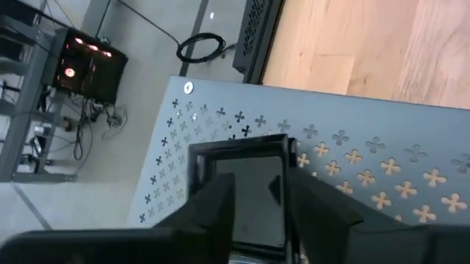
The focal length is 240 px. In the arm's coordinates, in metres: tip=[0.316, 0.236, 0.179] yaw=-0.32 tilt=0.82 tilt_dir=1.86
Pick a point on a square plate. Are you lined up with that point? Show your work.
Square plate: pixel (246, 193)
Spot straight below the gripper: (273, 178)
Error right in the picture ≈ -0.016 m
Error up in the picture ≈ -0.007 m
Picture right, in the arm's axes = (cos(yaw), sin(yaw)) = (cos(-0.32), sin(-0.32)) = (0.949, -0.315)
Picture up, in the arm's axes = (-sin(yaw), cos(yaw)) = (0.315, 0.949)
Move = error right * picture right + error up * picture up = -0.016 * (0.949, -0.315) + (-0.007) * (0.315, 0.949) = (-0.017, -0.002) m
New position = tip + move = (0.316, 0.236) + (-0.017, -0.002) = (0.299, 0.234) m
Distance to move = sqrt((-0.017)^2 + (-0.002)^2) = 0.017 m
Lined up (within 0.02 m)? 0.017 < 0.02, so yes
